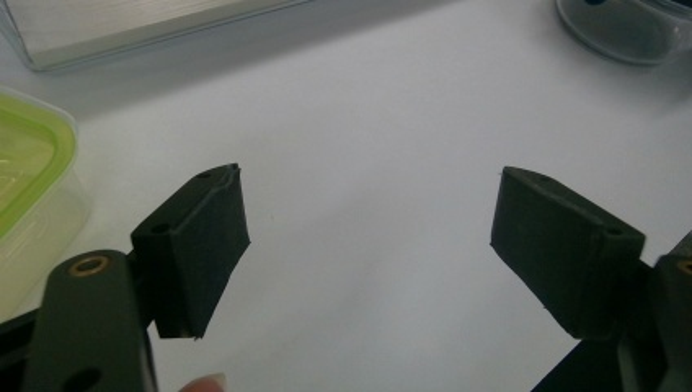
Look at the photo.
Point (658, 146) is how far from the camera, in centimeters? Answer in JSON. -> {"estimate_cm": 26.8}
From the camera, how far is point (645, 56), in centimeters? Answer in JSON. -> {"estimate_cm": 31.8}
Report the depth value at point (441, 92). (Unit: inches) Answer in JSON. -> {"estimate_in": 10.2}
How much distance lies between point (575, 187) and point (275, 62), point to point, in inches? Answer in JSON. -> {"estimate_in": 8.7}
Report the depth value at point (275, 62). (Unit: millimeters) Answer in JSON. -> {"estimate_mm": 247}
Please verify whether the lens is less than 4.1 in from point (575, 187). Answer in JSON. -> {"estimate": false}
